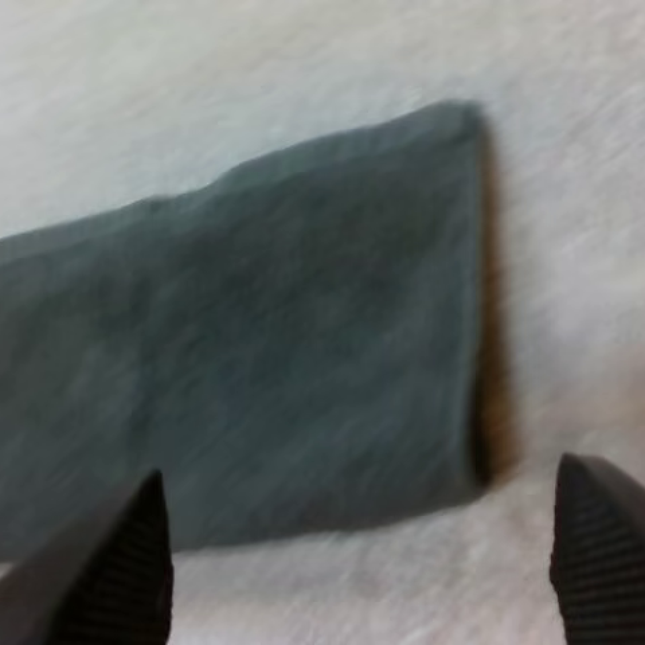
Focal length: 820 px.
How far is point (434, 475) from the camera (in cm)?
27.7
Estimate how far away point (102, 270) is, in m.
0.38
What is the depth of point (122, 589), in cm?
9.8
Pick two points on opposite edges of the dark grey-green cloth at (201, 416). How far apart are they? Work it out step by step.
Actual span ≈ 15.6 cm
Opposite edges: (172, 197), (218, 545)
Apparent span = √((218 − 172)² + (545 − 197)²) = 351 px
